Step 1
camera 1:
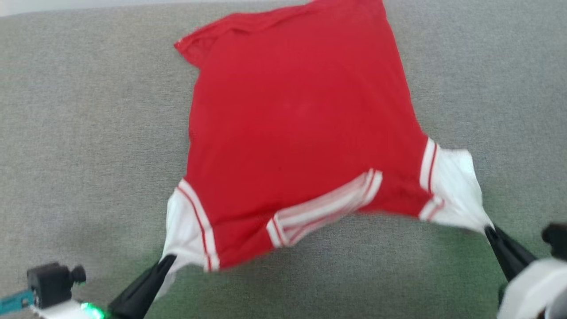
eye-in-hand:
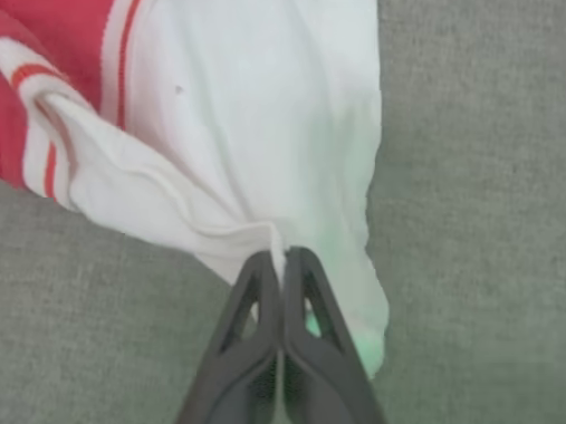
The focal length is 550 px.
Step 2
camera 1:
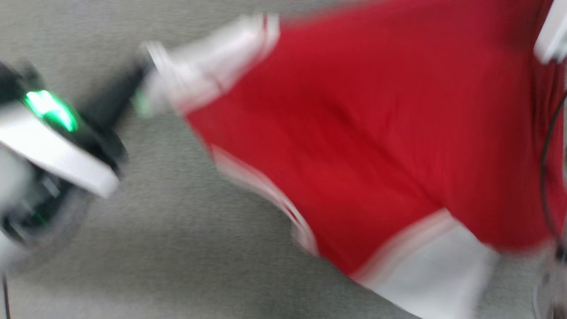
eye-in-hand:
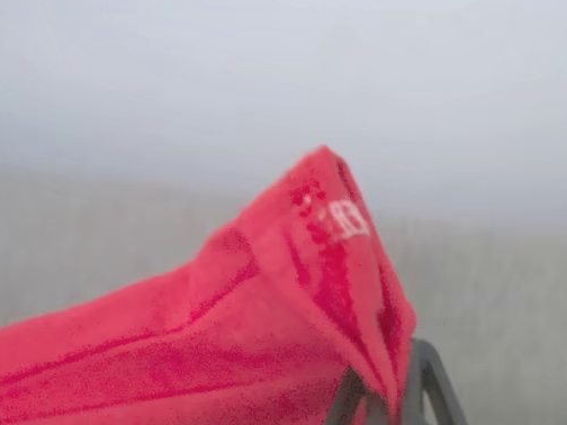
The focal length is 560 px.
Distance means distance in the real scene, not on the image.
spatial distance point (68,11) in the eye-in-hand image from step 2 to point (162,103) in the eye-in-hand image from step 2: 8 cm.
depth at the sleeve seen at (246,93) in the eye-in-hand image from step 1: 13 cm.
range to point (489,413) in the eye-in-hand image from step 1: 16 cm.
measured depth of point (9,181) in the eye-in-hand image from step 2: 32 cm.
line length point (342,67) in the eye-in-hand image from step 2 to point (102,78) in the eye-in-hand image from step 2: 17 cm.
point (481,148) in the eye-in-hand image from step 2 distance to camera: 38 cm.
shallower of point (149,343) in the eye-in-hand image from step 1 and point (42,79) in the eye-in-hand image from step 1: Point (42,79) in the eye-in-hand image from step 1.
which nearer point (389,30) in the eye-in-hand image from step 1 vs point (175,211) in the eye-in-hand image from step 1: Point (175,211) in the eye-in-hand image from step 1.
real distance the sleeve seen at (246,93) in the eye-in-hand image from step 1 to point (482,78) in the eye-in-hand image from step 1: 9 cm.
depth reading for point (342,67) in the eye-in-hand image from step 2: 36 cm.
